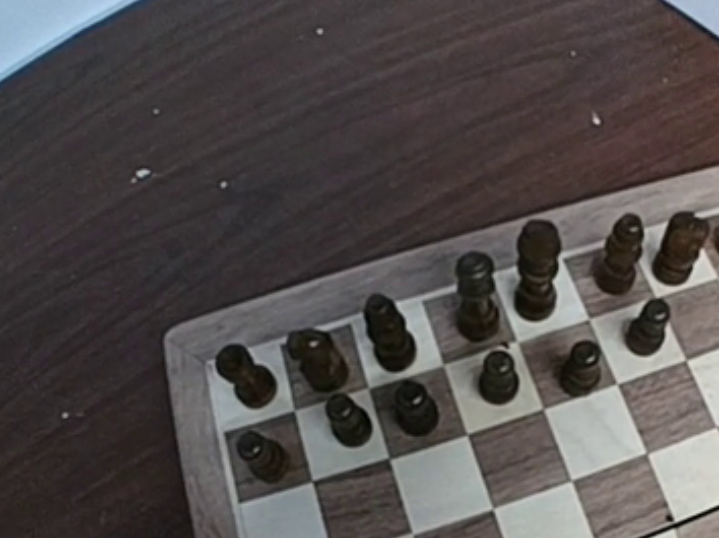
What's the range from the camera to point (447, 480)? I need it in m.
0.240 meters
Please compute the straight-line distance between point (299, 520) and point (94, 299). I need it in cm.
17.2 centimeters
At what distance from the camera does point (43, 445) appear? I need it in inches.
12.1 inches
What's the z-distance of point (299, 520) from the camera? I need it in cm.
24.2 centimeters
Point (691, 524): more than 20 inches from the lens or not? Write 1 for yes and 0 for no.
0
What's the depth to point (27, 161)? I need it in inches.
16.1 inches
